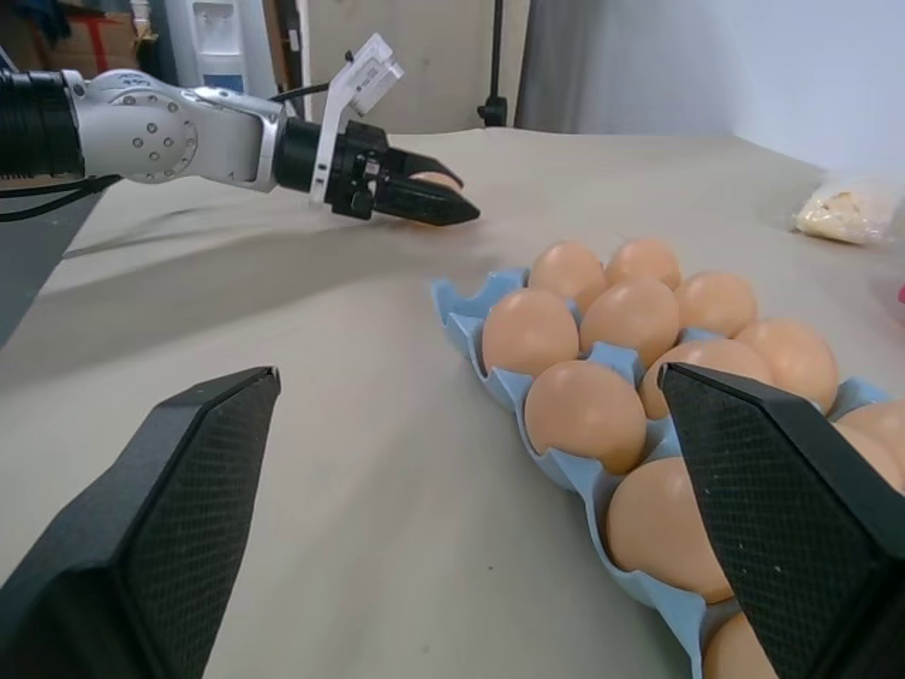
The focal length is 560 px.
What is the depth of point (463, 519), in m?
0.195
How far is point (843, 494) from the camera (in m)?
0.061
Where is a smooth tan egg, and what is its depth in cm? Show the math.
Position in the image: (583, 410)
Edges: (526, 397), (645, 429)
Size in the image = √((645 - 526)² + (429 - 397)²) = 123 px
Actual size ≈ 4.2 cm
Depth = focal length · actual size / size in the image = 560 · 4.2 / 123 = 19.1 cm
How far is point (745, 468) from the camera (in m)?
0.077
